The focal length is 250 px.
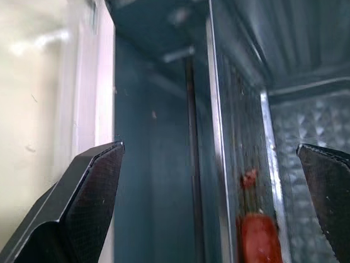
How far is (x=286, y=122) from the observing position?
29.0 cm

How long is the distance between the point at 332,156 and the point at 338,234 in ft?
0.077

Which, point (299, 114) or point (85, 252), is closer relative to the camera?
point (85, 252)

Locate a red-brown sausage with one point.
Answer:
(260, 248)

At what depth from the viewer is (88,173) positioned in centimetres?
6.9

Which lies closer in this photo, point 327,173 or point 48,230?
point 48,230

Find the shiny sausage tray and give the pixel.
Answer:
(294, 208)

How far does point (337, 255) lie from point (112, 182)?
0.076 m

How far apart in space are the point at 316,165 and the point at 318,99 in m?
0.220

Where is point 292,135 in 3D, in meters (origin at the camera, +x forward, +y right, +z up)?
(0.286, 0.135, -0.005)

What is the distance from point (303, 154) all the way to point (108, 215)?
0.079 metres

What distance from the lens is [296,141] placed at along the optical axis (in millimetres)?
283

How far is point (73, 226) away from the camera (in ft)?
0.198

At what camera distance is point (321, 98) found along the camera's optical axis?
0.274 m

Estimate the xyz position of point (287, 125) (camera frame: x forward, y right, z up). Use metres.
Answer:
(0.289, 0.131, 0.007)

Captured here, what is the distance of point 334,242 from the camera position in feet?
0.253

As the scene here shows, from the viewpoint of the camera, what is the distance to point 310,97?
279 millimetres

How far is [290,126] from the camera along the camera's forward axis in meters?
0.288

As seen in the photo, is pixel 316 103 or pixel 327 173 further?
pixel 316 103
